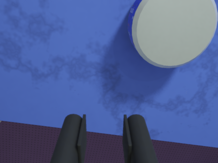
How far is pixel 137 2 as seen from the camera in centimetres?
19.3

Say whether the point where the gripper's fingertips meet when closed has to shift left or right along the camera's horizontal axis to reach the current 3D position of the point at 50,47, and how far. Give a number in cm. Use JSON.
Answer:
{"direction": "left", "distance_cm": 6.4}

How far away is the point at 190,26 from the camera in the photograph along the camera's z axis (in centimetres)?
18.9

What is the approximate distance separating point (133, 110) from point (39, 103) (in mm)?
124

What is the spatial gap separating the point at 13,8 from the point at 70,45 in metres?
0.07

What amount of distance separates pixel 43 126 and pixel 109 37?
1.21 metres

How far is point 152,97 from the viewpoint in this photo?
261 mm

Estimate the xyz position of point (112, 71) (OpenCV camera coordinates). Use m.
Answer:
(0.004, -0.012, 0.241)

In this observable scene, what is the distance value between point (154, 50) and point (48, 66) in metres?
0.12

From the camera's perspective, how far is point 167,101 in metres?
0.27

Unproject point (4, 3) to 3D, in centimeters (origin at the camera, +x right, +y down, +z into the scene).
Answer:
(-10.8, -8.0, 20.2)

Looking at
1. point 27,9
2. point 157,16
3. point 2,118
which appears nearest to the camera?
point 157,16

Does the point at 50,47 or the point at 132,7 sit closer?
the point at 132,7

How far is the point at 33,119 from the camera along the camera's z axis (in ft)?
0.87

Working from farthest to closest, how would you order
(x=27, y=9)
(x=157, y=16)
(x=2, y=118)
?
(x=2, y=118), (x=27, y=9), (x=157, y=16)

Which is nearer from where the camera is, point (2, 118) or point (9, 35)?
point (9, 35)

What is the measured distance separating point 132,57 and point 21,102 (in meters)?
0.15

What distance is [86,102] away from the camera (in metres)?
0.26

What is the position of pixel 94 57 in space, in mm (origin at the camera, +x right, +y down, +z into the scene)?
(-18, -29, 232)

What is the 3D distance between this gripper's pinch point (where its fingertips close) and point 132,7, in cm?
13.4

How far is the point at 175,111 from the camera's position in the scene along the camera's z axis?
10.76 inches

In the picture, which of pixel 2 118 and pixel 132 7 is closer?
pixel 132 7

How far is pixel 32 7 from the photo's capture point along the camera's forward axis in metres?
0.20

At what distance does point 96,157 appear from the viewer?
4.735 ft

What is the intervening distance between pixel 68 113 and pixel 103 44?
106mm

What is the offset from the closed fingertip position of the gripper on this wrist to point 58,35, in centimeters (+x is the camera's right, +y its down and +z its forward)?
(-5.3, -8.1, 9.5)
